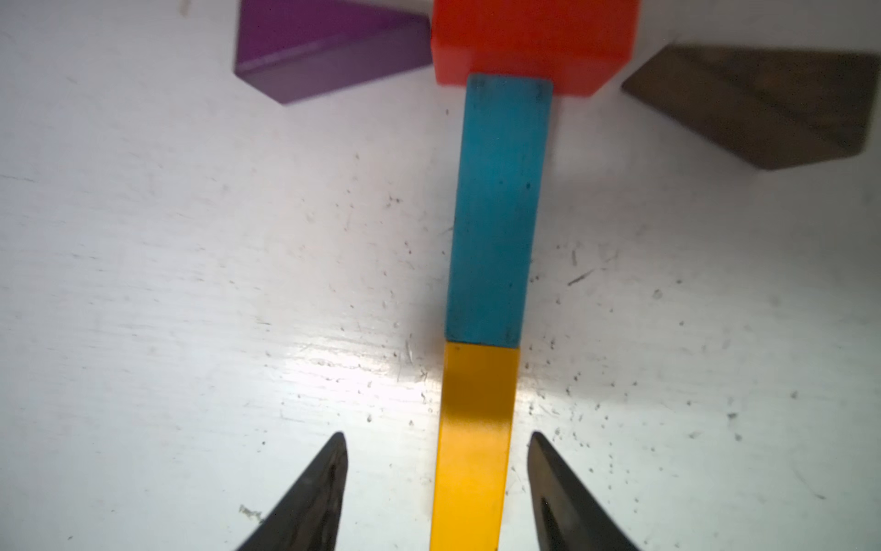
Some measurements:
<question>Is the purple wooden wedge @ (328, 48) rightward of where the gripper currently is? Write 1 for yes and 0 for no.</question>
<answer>0</answer>
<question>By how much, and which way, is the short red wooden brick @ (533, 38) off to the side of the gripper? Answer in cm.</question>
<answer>Right by 2.7 centimeters</answer>
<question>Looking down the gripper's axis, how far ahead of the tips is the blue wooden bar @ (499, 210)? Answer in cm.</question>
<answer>About 4.8 centimeters</answer>
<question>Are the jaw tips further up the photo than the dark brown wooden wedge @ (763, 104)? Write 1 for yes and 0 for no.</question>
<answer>0</answer>
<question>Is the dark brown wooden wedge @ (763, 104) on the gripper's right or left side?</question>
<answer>Right</answer>
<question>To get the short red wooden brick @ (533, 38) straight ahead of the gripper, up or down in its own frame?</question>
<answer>Up</answer>
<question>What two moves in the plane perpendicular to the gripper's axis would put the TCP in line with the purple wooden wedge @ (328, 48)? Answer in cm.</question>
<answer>Left by 3.5 centimeters; up by 10.3 centimeters</answer>
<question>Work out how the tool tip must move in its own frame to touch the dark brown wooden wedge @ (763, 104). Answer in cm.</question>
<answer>Right by 9.8 centimeters; up by 8.9 centimeters; forward by 4.3 centimeters</answer>
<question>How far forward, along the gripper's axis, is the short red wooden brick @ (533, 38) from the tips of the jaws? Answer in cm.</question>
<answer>About 4.8 centimeters</answer>
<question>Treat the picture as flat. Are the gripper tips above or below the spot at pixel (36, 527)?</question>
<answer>Above</answer>
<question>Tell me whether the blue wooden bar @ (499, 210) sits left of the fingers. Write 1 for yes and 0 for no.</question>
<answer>0</answer>
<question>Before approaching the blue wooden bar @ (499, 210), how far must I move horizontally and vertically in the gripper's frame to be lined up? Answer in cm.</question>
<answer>Right by 2.1 centimeters; up by 5.6 centimeters</answer>
